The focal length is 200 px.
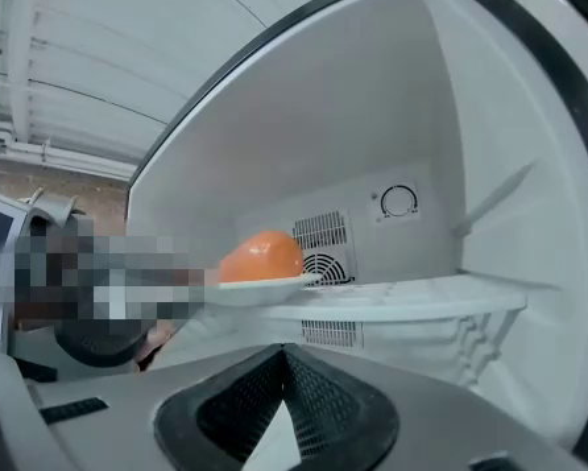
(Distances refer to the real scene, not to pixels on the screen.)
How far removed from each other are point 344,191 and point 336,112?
13.6cm

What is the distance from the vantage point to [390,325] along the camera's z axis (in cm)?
22.2

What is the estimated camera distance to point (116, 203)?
2.009 m

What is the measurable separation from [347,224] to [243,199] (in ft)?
0.530

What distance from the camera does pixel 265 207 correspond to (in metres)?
0.346

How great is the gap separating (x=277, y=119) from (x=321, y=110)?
0.118 ft

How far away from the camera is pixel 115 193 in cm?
200.7

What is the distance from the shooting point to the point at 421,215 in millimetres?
217

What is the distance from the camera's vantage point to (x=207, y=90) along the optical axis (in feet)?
0.415

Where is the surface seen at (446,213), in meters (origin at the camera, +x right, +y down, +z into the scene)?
(0.172, -0.027, 0.197)

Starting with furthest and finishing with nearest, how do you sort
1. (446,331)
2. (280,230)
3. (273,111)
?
(280,230) → (446,331) → (273,111)

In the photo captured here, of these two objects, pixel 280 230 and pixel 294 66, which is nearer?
pixel 294 66

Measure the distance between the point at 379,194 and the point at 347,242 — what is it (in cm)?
7.5

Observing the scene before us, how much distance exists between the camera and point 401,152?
0.667 ft

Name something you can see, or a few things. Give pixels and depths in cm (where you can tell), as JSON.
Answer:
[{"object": "white shelf", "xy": [426, 296]}, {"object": "vent", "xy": [321, 228], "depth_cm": 29.1}]

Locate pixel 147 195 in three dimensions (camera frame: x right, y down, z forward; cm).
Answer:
(-20.6, -5.8, 23.9)

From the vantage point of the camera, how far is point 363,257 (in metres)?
0.254

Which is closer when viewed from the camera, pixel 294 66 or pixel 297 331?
pixel 294 66
